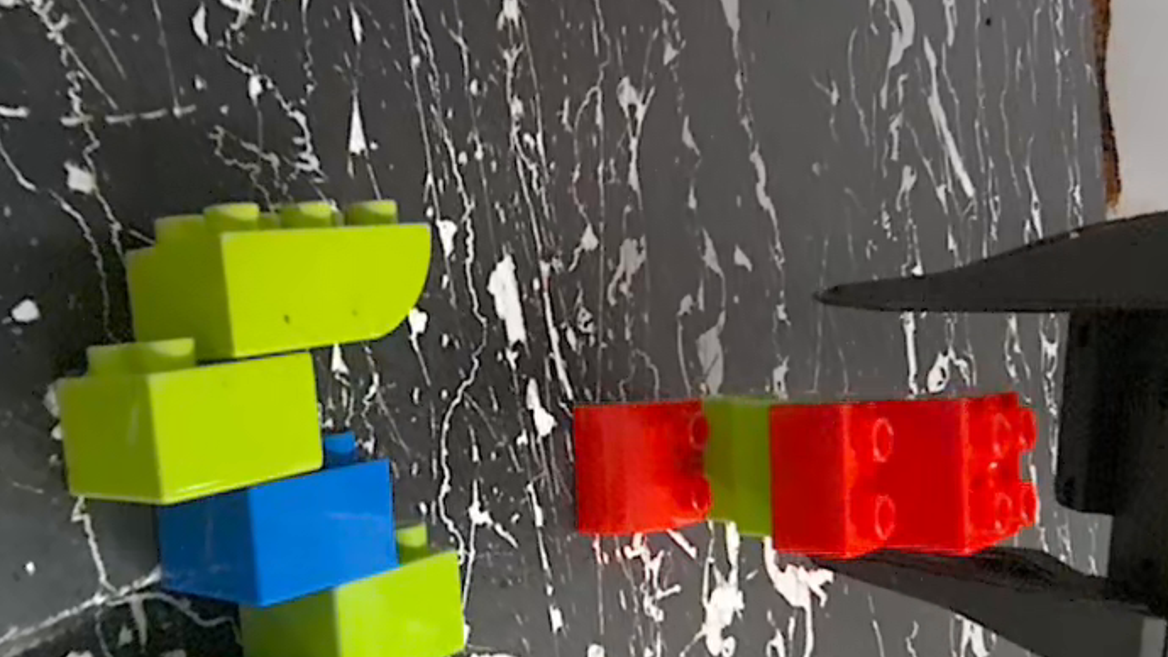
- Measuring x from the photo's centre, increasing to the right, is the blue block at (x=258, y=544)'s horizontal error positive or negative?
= negative
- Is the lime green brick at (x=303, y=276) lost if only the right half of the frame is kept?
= yes
